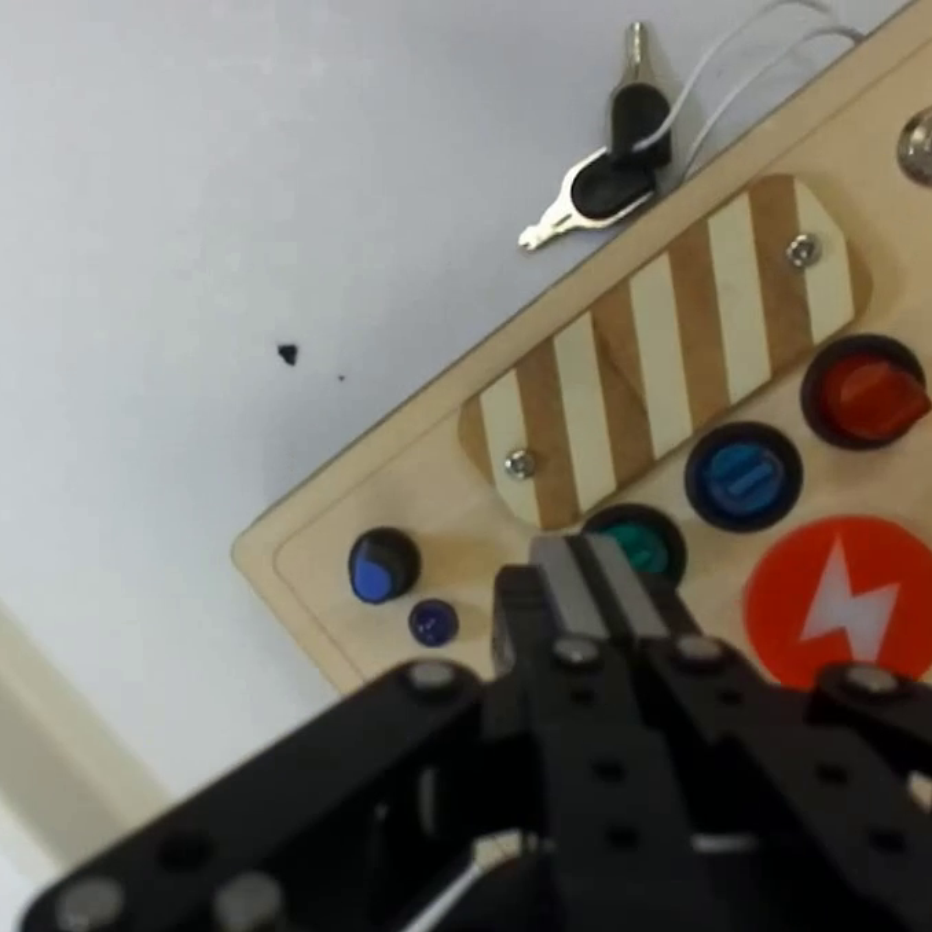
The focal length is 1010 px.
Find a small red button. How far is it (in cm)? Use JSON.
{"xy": [876, 403], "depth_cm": 19.0}
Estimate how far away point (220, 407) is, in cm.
25.2
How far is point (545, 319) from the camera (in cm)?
20.5
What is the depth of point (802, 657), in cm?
20.9
